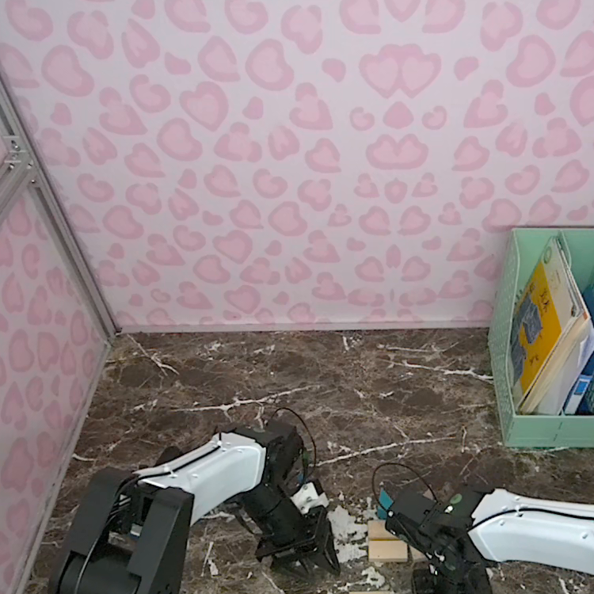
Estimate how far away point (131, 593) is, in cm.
48.7
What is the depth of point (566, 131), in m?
0.963
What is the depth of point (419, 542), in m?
0.718
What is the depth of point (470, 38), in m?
0.860
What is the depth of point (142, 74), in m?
0.888
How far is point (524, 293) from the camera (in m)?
1.097
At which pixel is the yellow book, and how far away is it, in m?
(550, 314), 0.971 m
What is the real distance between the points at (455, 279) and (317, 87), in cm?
45.2
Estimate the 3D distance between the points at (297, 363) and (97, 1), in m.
0.656
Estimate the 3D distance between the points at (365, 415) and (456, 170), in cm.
45.8
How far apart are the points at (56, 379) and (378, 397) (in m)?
0.598
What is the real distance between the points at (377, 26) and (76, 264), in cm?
68.2
